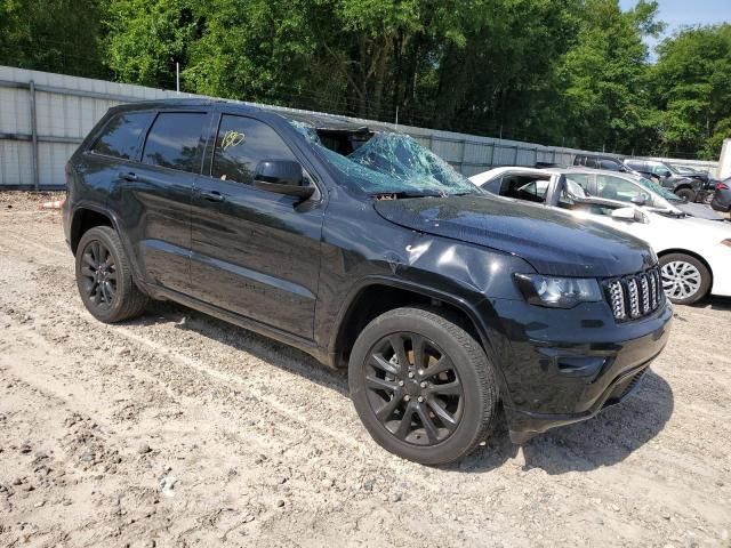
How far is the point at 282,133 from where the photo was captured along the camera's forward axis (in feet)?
12.4

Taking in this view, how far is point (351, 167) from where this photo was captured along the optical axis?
3725mm

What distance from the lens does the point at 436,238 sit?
10.1ft

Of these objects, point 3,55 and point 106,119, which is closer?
point 106,119

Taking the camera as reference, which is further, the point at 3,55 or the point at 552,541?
the point at 3,55

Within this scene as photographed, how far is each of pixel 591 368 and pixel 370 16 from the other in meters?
22.6

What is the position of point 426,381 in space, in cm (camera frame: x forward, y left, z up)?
(313, -32, -56)

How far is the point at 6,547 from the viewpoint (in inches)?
94.7

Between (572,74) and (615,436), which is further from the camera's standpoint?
(572,74)

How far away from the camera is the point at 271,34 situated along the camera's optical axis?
2455 centimetres

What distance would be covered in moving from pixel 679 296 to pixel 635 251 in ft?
15.6

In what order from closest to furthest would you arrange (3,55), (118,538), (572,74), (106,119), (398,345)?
(118,538) → (398,345) → (106,119) → (3,55) → (572,74)

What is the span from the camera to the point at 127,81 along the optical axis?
28.2 meters

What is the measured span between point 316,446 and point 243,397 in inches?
29.5

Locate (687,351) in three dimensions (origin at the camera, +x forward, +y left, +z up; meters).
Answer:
(5.68, -3.01, -0.72)

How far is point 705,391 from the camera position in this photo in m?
4.67

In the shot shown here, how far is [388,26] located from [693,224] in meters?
18.9

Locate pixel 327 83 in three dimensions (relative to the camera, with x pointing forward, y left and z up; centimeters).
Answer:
(2784, 176, 873)

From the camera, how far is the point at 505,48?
3041 centimetres

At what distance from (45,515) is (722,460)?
11.9 feet

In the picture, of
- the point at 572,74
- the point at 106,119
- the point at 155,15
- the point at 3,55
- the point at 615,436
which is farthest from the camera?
the point at 572,74

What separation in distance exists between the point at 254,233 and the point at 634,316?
2.23 metres

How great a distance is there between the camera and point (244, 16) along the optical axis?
2445 centimetres
